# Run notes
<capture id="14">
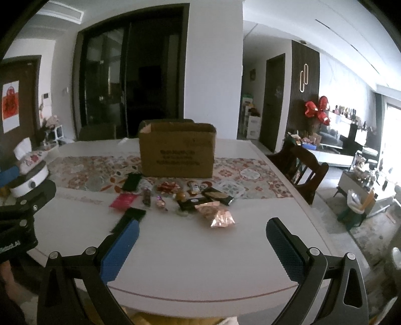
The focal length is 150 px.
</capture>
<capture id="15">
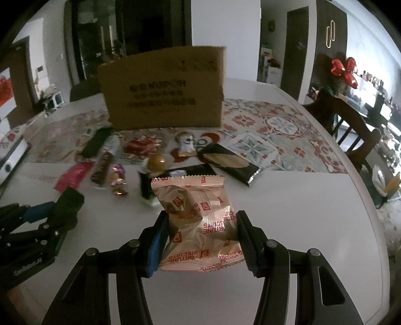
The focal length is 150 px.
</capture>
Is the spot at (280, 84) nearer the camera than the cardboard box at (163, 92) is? Nope.
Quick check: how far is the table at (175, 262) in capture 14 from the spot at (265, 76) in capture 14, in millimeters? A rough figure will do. 3873 millimeters.
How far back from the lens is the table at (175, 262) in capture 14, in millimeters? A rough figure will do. 232 millimeters.
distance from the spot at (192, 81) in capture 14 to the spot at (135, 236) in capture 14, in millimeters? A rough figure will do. 1615 millimeters.
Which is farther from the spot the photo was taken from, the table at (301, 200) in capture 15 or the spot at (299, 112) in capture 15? The spot at (299, 112) in capture 15.
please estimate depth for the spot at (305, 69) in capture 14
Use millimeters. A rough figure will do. 1740 millimeters.
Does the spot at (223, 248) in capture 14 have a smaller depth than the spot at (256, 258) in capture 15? Nope.
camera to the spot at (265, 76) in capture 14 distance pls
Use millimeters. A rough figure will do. 2874 millimeters.
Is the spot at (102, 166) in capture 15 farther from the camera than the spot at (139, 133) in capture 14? Nope.
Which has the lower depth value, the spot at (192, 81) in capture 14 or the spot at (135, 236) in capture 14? The spot at (135, 236) in capture 14.
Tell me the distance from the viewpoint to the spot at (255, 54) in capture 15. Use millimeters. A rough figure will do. 1020 millimeters.
